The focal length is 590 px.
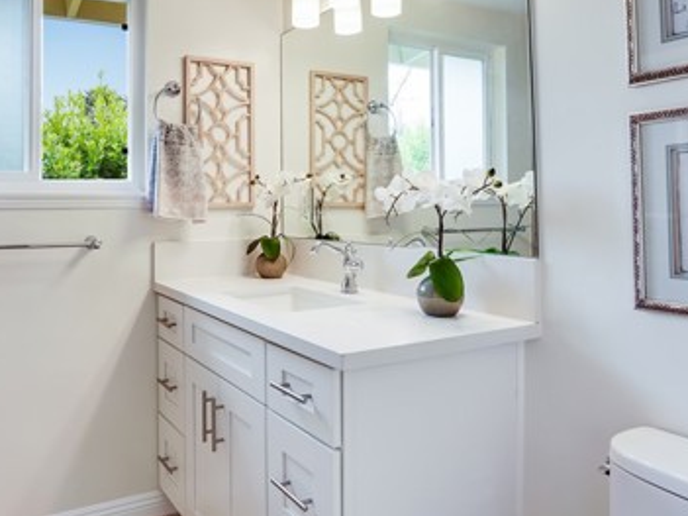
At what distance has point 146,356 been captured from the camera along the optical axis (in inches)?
86.9

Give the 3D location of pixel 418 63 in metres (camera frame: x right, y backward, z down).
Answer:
(0.22, -1.79, -0.60)

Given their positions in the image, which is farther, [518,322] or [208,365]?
[208,365]

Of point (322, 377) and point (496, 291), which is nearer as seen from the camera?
point (322, 377)

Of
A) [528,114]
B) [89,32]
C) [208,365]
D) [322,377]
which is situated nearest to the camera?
[322,377]

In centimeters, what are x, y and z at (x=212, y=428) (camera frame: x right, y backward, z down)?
(-40, -176, 50)

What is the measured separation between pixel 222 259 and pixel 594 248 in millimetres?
1387

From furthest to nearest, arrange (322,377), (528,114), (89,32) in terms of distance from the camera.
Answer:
(89,32) > (528,114) > (322,377)

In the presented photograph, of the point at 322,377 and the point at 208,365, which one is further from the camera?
the point at 208,365

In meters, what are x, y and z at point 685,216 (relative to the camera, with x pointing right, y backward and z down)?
(0.67, -1.24, -0.09)

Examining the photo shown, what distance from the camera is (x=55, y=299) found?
6.59ft

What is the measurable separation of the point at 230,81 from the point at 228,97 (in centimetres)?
6

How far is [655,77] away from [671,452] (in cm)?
73

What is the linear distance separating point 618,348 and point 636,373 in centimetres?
6

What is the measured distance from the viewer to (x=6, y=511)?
6.54 ft

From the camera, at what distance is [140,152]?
218 cm

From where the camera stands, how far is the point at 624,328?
1.35 meters

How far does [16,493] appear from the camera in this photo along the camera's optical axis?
201 cm

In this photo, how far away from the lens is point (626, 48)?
130 centimetres

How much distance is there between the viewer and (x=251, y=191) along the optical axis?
2.37 metres

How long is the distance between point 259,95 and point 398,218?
880mm

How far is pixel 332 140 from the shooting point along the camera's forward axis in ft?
7.12

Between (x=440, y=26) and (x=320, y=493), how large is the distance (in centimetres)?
128
